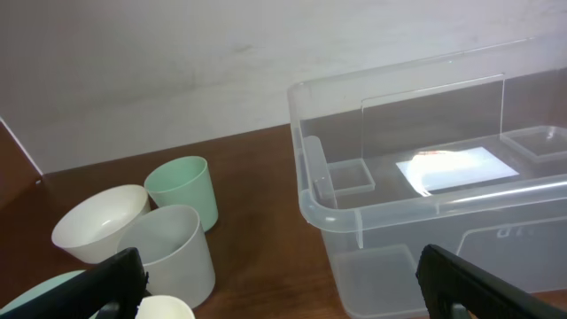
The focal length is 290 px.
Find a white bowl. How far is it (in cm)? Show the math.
Pixel: (89, 229)
Edge pixels: (72, 254), (128, 185)
Apparent size = sqrt((128 - 72)^2 + (254 - 185)^2) = 89 px
Real size ≈ 11.5 cm
Depth = focal length * real size / apparent size = 290 * 11.5 / 89 = 37.5 cm
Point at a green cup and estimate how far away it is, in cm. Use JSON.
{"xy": [182, 174], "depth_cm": 37.6}
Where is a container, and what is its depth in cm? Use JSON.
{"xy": [430, 136], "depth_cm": 41.9}
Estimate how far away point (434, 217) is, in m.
0.156
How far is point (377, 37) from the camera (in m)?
0.556
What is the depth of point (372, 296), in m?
0.215
